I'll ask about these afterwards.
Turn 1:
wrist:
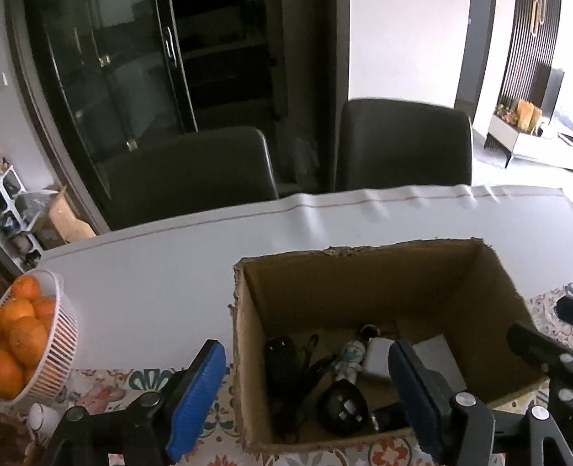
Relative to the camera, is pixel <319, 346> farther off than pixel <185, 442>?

yes

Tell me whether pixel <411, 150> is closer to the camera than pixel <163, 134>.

yes

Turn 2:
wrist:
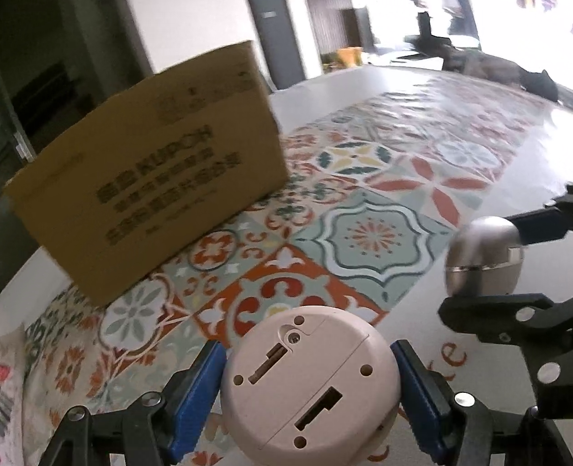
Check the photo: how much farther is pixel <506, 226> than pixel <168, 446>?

5 cm

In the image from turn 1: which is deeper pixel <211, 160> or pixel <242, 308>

pixel <211, 160>

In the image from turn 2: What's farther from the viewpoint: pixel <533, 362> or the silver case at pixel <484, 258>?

the silver case at pixel <484, 258>

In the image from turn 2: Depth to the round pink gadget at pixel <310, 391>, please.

8 cm

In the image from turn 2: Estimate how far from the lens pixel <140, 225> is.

22 cm

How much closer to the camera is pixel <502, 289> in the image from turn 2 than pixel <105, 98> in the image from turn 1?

99 cm

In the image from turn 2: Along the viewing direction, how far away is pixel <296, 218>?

24 cm

